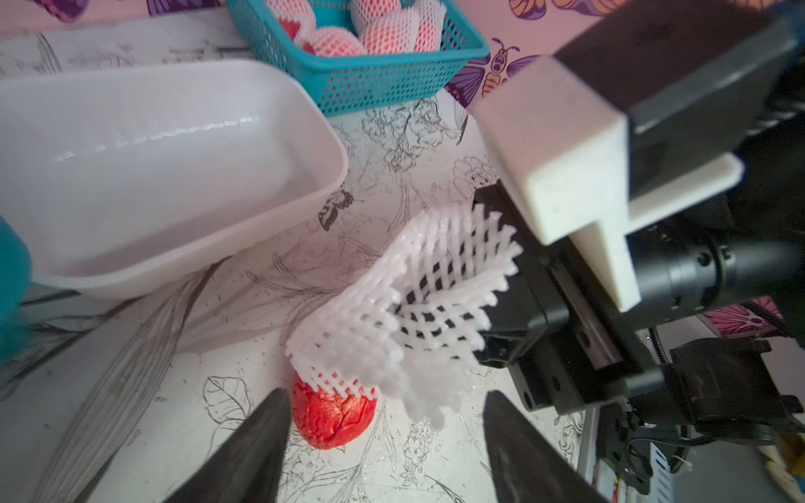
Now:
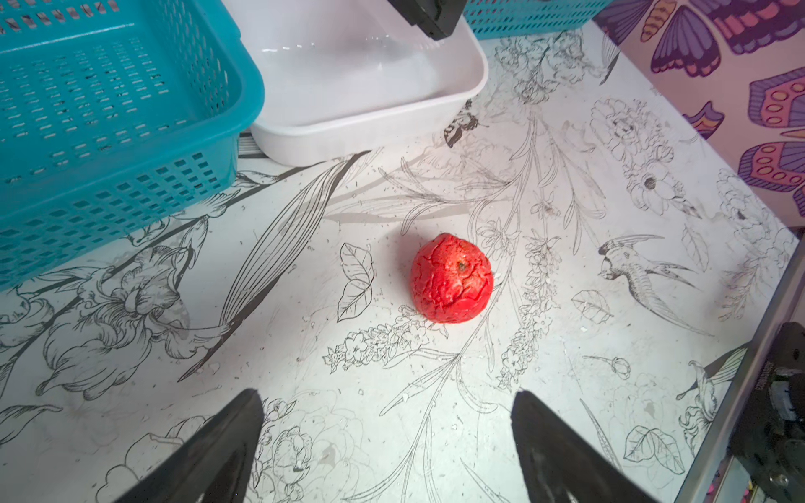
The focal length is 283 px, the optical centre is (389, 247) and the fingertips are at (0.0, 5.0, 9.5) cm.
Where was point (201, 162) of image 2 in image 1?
out of view
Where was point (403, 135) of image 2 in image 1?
[266, 235]
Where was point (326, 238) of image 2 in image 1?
[183, 379]
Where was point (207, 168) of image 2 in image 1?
out of view
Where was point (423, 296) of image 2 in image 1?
[303, 431]
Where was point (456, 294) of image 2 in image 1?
[337, 424]
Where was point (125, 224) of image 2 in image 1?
out of view
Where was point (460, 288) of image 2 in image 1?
[339, 416]
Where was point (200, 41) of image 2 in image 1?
out of view
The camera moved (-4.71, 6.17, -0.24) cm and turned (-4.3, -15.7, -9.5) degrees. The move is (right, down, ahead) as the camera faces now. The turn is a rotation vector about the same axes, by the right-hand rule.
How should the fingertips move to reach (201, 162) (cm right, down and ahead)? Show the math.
Same point in image 1: out of view, so can't triangulate
Depth by eye: about 18.9 cm
Right of the camera: about -12.6 cm
Down from the camera: about -5.3 cm
Offset = (right, down, depth) - fingertips = (-12.6, -5.3, 18.9) - (0.0, 5.0, 9.5) = (-12.6, -10.3, 9.4) cm
Between the fingers? no
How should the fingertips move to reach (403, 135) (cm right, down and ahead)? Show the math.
Same point in image 1: (266, 235)
Lens distortion: small, but non-square pixels can throw off triangulation
Depth by eye: about 28.4 cm
Right of the camera: about 1.4 cm
Down from the camera: about -10.5 cm
Offset = (right, down, depth) - fingertips = (1.4, -10.5, 28.4) - (0.0, 5.0, 9.5) = (1.4, -15.5, 18.9) cm
Between the fingers? no
